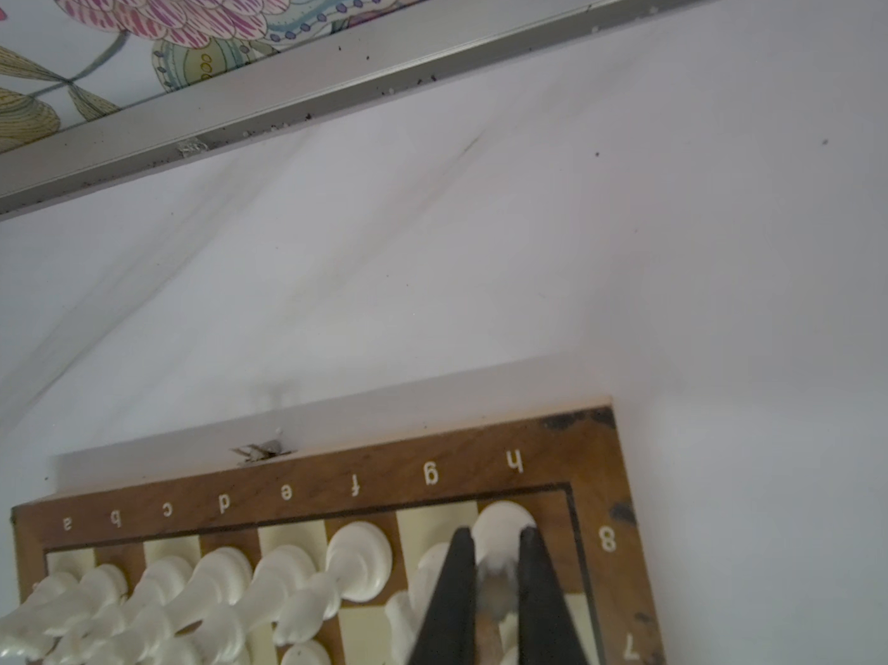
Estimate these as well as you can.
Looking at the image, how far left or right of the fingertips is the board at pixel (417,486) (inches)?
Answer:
0.8 inches left, roughly.
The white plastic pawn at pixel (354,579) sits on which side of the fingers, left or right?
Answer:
The white plastic pawn at pixel (354,579)? left.
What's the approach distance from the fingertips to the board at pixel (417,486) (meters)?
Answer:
About 0.027 meters, forward only.
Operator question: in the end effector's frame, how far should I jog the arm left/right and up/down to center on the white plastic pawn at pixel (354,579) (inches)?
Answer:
Shift 1.4 inches left and 1.0 inches down.
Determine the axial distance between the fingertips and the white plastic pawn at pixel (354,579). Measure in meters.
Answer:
0.011 meters in the pointing direction.
